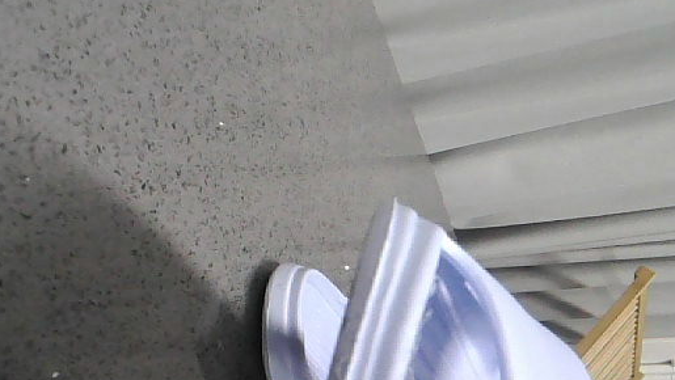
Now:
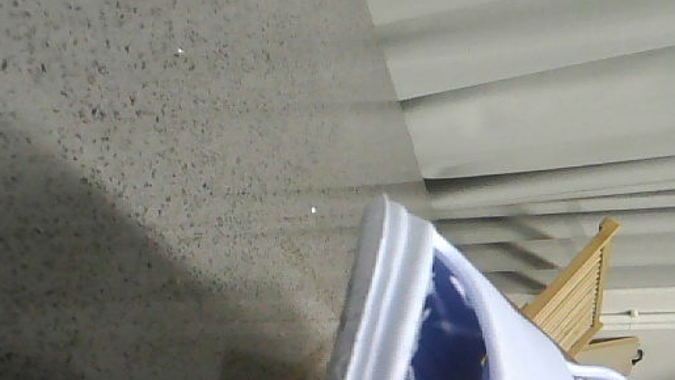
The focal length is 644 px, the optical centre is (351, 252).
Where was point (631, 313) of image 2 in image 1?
[672, 363]
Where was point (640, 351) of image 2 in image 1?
out of view
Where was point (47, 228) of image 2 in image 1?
[99, 298]
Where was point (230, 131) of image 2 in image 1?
[267, 195]
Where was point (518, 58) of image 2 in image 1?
[544, 111]
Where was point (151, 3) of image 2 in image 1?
[194, 80]
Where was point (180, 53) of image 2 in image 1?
[221, 125]
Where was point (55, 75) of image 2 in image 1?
[108, 153]
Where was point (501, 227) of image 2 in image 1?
[534, 276]
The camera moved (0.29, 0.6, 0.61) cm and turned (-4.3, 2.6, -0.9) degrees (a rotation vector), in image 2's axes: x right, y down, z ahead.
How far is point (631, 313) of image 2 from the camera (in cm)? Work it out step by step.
Same point in image 1: (672, 363)
Lens distortion: small
Corrected for the turn = (672, 363) rotated by (4.3, -2.6, 0.9) degrees = (632, 317)
Disparity in y = 317 - 313 = 4 px, too small to triangulate
Depth by eye: about 136.8 cm
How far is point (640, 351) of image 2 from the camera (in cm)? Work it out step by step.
Same point in image 1: out of view, so can't triangulate
Depth by eye: about 157.3 cm
